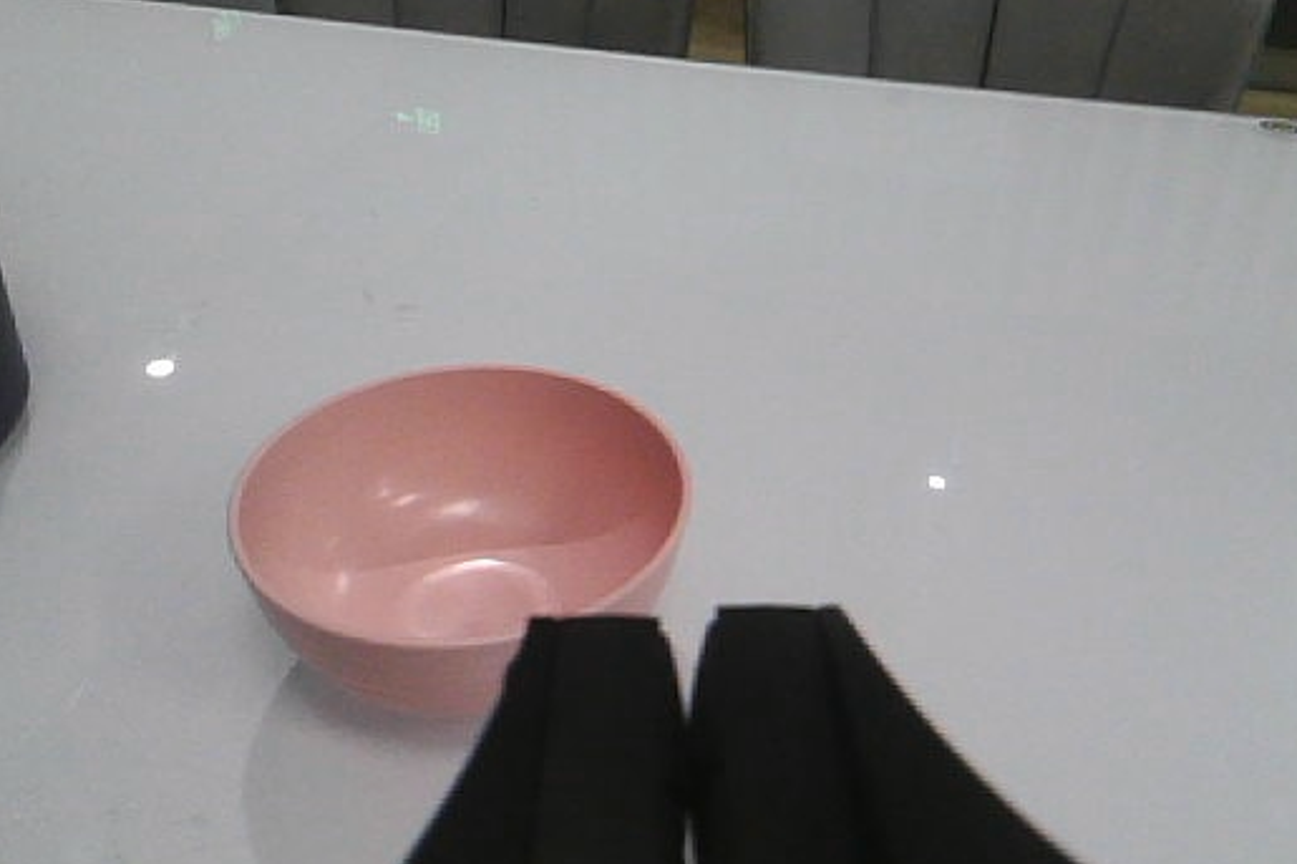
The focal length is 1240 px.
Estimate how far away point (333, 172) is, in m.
0.704
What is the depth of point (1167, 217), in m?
0.681
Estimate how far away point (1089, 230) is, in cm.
66.6
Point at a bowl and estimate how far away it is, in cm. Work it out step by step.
Location: (439, 510)
Opposite edges: (279, 631), (644, 412)
Span in the image = sqrt((644 - 279)**2 + (631 - 412)**2) = 426 px
True span ~ 13.3 cm
Depth = focal length * true span / span in the image = 1240 * 13.3 / 426 = 38.7 cm
